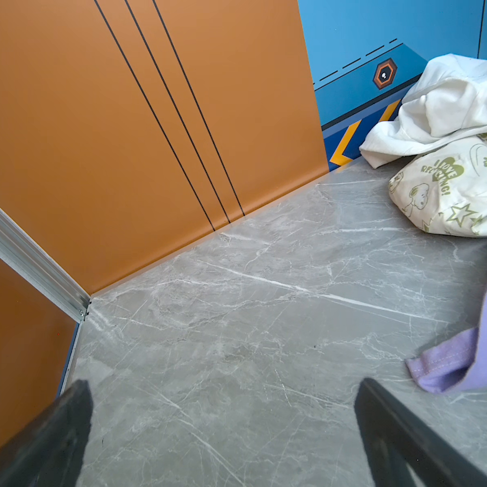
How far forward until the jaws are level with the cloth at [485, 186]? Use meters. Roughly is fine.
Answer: About 0.22 meters
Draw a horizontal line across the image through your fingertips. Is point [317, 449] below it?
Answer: Yes
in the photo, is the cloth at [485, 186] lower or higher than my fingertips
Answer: Higher
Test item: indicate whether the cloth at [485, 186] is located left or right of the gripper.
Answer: Right
